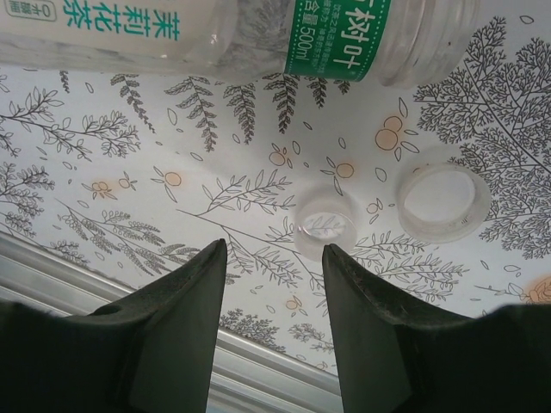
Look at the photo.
After rotating the frame by 180°, which direction from the wider cap located at (441, 202), right or left, would you look to find the small cap located at (325, 225)?
(1) left (2) right
Answer:
(2) right
If this photo were mirrored top-to-bottom, would the wider cap located at (441, 202) appear on the left or right of the small cap located at (325, 225)?
(1) left (2) right
Answer:
(2) right
